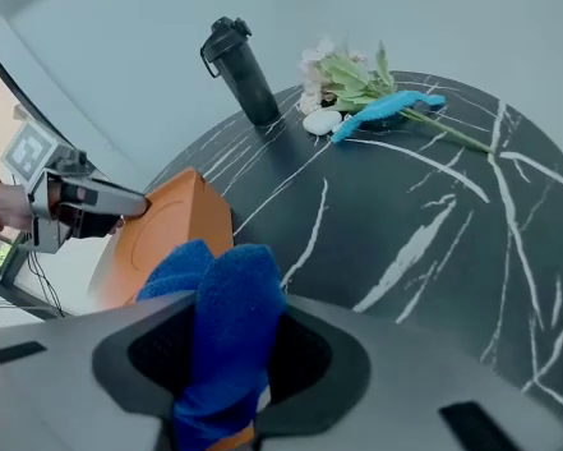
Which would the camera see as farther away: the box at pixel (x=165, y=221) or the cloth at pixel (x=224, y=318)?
box

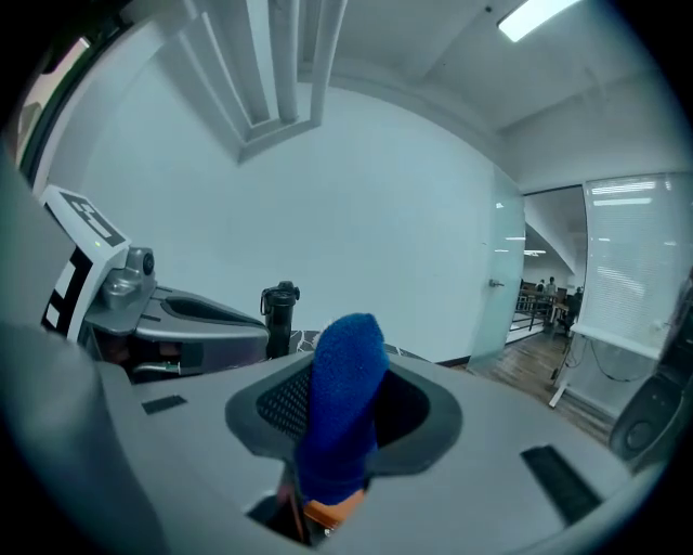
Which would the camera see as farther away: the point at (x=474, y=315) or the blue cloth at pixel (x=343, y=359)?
point at (x=474, y=315)

